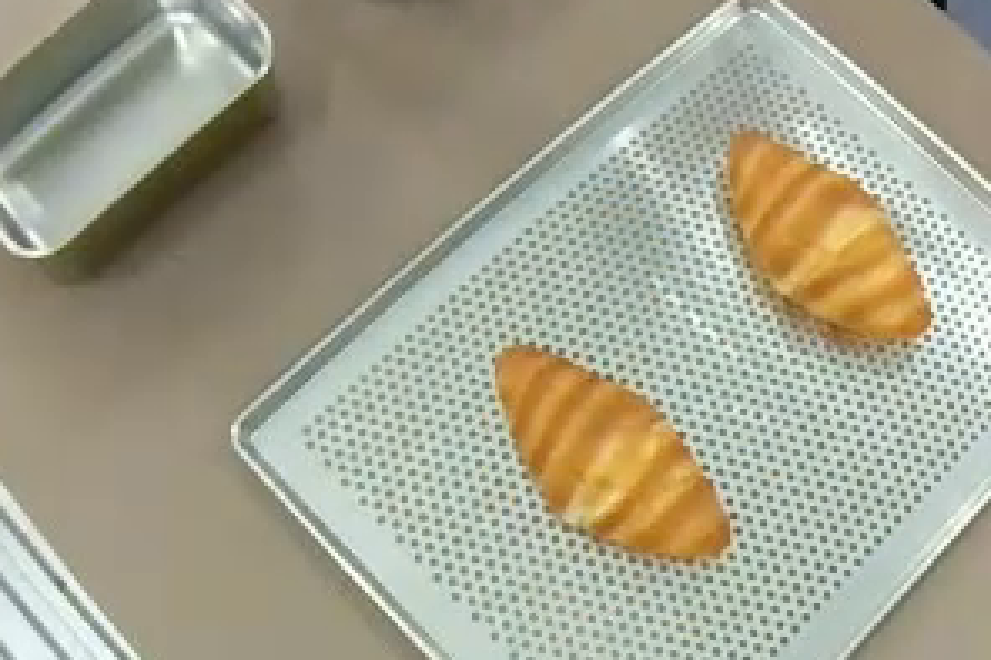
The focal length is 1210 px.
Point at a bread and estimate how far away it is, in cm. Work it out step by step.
Location: (607, 464)
Opposite edges: (501, 357), (702, 558)
Size in pixels = √((702 - 501)² + (558 - 357)²) = 284 px
Actual size ≈ 14.3 cm
Depth = focal length · actual size / size in pixels = 1210 · 14.3 / 284 = 60.9 cm
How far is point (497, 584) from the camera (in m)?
0.606
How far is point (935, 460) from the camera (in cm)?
63.7
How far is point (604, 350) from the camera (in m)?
0.639
